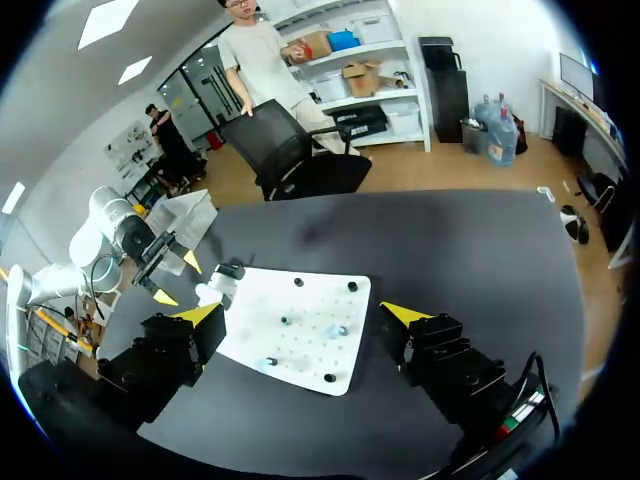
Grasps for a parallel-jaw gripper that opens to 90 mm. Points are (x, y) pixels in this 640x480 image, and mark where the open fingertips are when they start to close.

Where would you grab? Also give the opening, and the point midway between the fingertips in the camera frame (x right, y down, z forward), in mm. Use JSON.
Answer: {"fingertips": [[228, 283], [237, 263]], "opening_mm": 44, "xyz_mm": [-138, 73, 365]}

